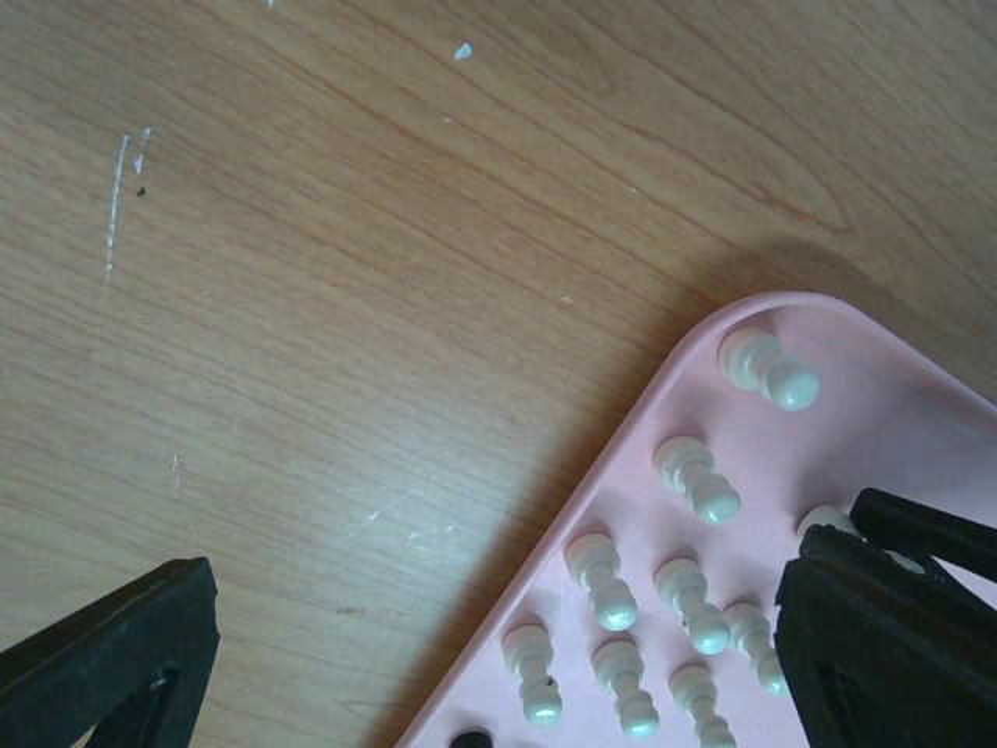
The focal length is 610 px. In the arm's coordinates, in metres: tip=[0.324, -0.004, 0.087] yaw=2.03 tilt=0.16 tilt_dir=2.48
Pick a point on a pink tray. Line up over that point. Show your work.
Pink tray: pixel (898, 427)
Spot straight below the gripper: (456, 407)
Gap right in the picture: about 0.133 m
Gap up in the picture: about -0.013 m
Picture right, in the arm's axes = (cos(yaw), sin(yaw)) = (cos(2.03), sin(2.03)) = (-0.443, 0.896)
Picture up, in the arm's axes = (-sin(yaw), cos(yaw)) = (-0.896, -0.443)
Move = gap right * picture right + gap up * picture up = 0.133 * (-0.443, 0.896) + (-0.013) * (-0.896, -0.443) = (-0.047, 0.125) m
Target = tip + move = (0.324, -0.004) + (-0.047, 0.125) = (0.277, 0.121) m
Distance to move = sqrt((-0.047)^2 + 0.125^2) = 0.134 m
Lined up before moving (within 0.02 m)? 0.134 >= 0.02, so no
